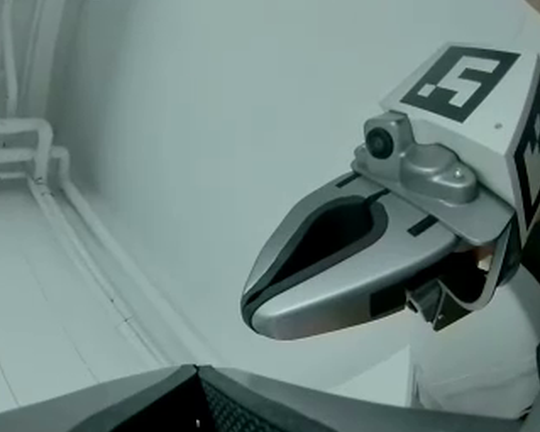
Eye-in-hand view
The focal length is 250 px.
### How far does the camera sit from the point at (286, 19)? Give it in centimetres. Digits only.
89.4

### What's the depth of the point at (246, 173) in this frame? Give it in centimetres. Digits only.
108.9

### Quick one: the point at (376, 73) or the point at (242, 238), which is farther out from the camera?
point at (242, 238)

